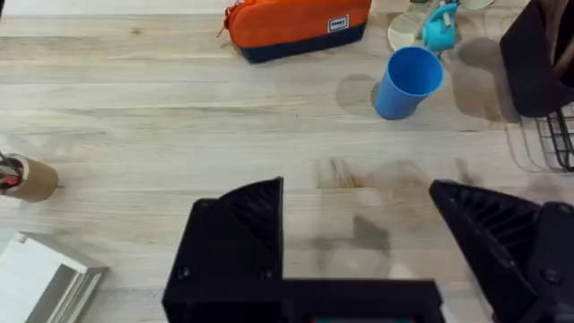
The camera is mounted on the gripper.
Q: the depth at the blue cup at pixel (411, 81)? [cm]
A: 50.0 centimetres
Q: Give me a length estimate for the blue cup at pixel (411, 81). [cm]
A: 11.1 centimetres
